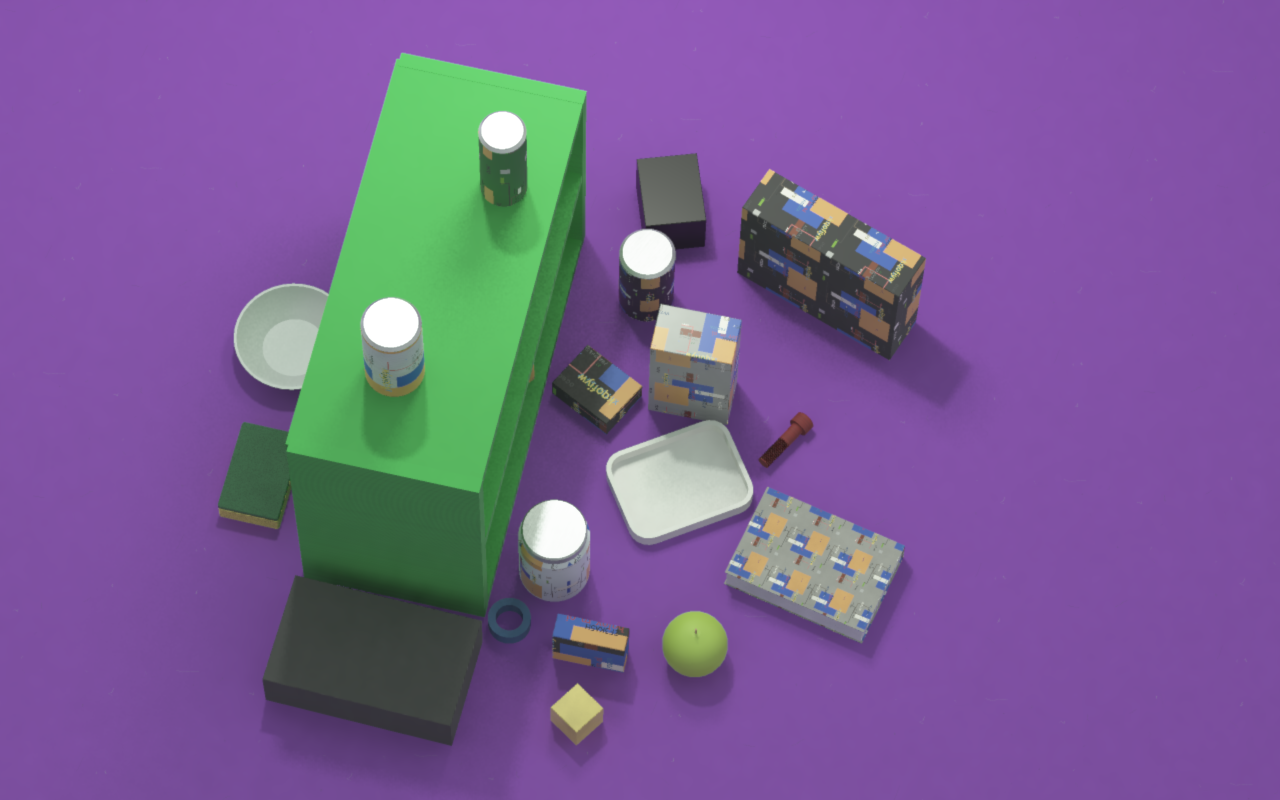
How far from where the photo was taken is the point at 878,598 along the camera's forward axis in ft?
16.986

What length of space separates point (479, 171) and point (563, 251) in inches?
8.21

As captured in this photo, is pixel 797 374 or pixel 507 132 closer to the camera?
pixel 507 132

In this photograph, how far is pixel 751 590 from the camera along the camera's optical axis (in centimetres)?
520.4

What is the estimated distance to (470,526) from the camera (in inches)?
195.47

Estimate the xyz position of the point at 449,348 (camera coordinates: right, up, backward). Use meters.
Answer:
(-0.210, 0.057, -4.949)

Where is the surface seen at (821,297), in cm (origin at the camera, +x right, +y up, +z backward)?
(21.5, 12.1, -531.1)

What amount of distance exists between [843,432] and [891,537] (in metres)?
0.145

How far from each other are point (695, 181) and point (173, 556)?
0.767 meters

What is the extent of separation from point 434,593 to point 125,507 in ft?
1.271

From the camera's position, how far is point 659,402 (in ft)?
17.349

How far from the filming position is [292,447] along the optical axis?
4.895m

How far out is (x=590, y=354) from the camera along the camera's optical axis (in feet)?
17.421

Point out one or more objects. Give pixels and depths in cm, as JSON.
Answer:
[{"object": "bolt", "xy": [787, 438], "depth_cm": 527.8}]

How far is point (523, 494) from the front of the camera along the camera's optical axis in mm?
5265

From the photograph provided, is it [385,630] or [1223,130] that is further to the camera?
[1223,130]

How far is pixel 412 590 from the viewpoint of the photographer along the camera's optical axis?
16.975 ft
